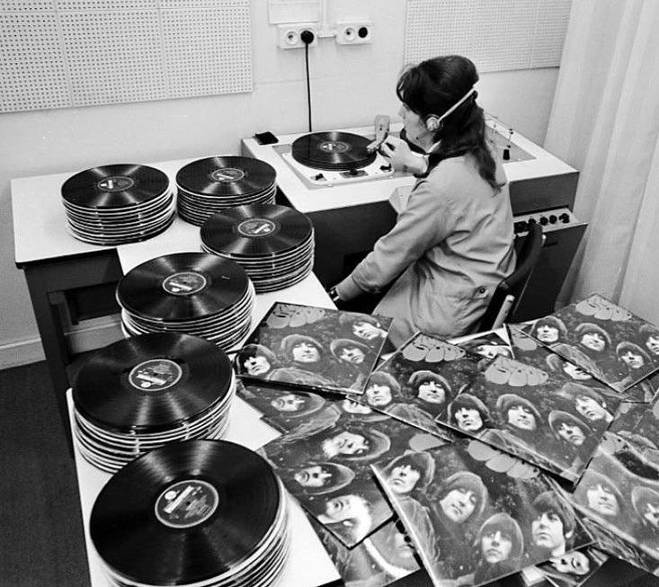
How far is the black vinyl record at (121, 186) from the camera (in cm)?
224.4
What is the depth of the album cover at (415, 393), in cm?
165.9
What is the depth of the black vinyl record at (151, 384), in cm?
144.2
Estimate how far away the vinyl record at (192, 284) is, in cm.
177.4
